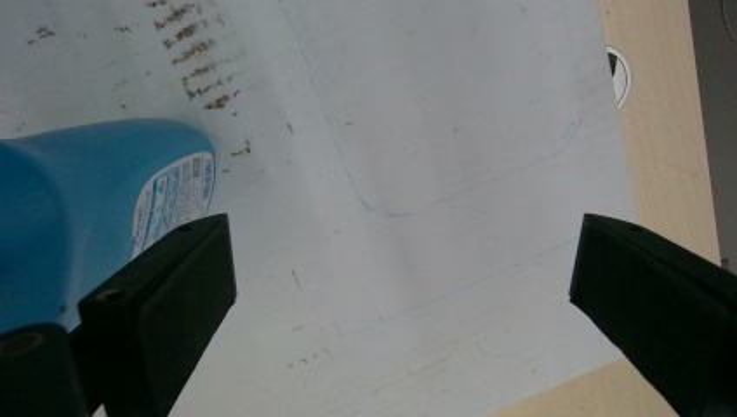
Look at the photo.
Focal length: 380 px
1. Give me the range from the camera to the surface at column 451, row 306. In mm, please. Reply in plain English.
Roughly 296 millimetres from the viewpoint.
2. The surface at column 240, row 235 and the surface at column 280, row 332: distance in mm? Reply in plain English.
Somewhere around 81 millimetres.
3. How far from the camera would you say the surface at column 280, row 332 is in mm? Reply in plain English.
Estimated at 283 millimetres.
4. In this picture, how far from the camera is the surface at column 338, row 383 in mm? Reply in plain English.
Roughly 298 millimetres from the viewpoint.
